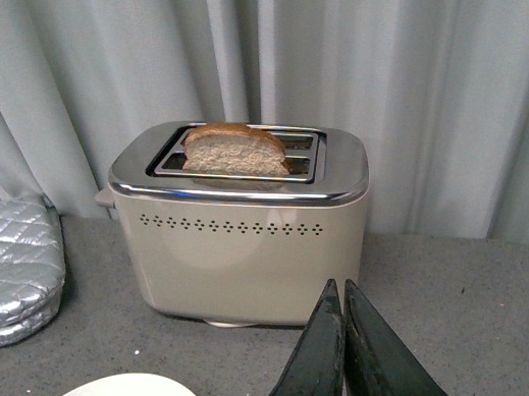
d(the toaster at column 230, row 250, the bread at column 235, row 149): 3.8 in
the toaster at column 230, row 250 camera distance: 15.0 in
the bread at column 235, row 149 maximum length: 3.6 in
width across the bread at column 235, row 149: 1.9 in
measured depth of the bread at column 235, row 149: 14.2 in
